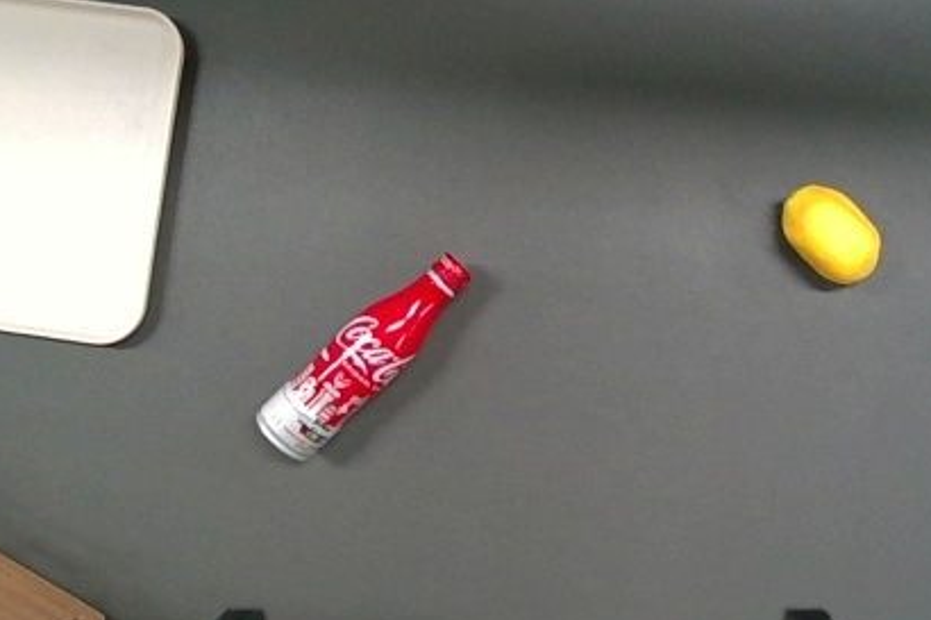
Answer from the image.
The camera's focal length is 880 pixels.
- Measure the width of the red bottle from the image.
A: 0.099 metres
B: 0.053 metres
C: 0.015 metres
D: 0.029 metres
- B: 0.053 metres
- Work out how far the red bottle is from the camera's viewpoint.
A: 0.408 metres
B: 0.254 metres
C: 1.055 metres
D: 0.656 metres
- D: 0.656 metres
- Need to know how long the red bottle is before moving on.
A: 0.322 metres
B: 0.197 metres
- B: 0.197 metres
